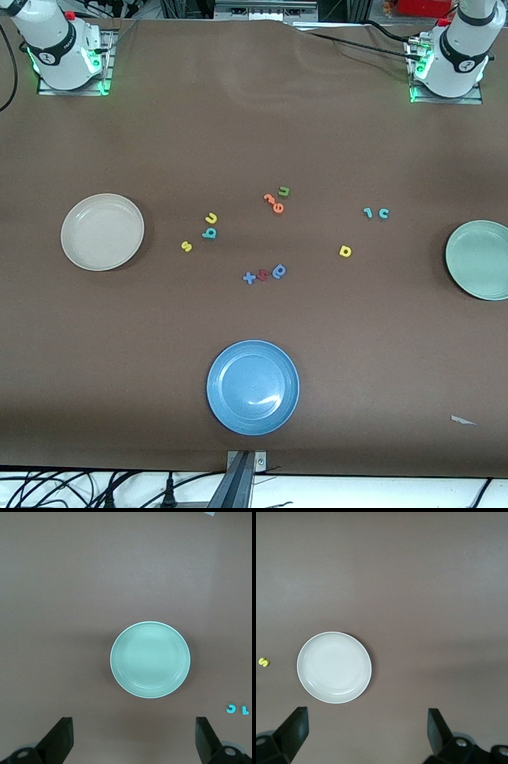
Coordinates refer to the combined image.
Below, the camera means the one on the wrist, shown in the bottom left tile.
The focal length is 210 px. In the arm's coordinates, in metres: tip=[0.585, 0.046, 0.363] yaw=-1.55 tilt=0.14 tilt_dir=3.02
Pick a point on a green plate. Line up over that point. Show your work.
Green plate: at (150, 667)
Spot straight below the gripper: (146, 634)
Offset right in the picture ~ 0.008 m
Offset up in the picture ~ -0.085 m
Picture right, in the arm's axes = (cos(yaw), sin(yaw)) = (cos(-1.55), sin(-1.55)) = (0.021, -1.000)
Picture up, in the arm's axes = (-sin(yaw), cos(yaw)) = (1.000, 0.021)
Move = offset right * picture right + offset up * picture up = 0.008 * (0.021, -1.000) + (-0.085) * (1.000, 0.021) = (-0.085, -0.010) m
Goal = tip + move = (0.585, 0.046) + (-0.085, -0.010) = (0.500, 0.036) m
Distance to move = sqrt((-0.085)**2 + (-0.010)**2) = 0.086 m
Lined up to begin with (within 0.02 m)? 0.086 >= 0.02, so no
